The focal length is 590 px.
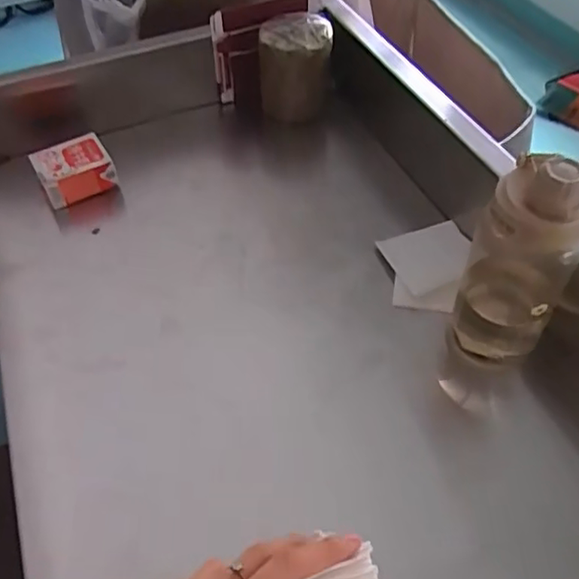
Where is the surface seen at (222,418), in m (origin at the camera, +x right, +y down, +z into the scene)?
(-0.063, 0.120, 0.549)

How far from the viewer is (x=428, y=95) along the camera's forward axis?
711 mm

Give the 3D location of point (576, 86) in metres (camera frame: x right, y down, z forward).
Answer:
(1.018, -0.720, 2.106)

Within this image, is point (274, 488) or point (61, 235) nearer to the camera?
point (274, 488)

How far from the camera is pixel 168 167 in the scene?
0.777 meters

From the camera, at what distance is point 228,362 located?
57.5 centimetres

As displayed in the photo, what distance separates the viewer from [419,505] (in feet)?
1.625

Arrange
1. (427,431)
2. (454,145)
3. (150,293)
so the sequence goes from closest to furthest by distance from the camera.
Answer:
1. (427,431)
2. (150,293)
3. (454,145)

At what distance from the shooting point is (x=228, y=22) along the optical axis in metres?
0.801

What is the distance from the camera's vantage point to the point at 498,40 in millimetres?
2552

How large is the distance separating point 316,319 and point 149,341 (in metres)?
0.171

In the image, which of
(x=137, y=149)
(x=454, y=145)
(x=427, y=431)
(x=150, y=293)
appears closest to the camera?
(x=427, y=431)

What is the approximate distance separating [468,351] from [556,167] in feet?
0.704

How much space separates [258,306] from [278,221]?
139mm

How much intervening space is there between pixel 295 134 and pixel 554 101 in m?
1.746

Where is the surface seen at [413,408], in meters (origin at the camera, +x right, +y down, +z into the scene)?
(0.113, 0.109, 0.542)

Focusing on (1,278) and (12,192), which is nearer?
(1,278)

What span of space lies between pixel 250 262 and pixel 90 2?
2.031ft

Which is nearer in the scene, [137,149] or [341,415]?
[341,415]

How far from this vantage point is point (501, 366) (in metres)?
0.548

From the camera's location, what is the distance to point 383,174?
74.4 centimetres

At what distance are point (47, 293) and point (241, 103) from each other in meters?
0.392

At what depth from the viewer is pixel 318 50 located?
2.404 ft
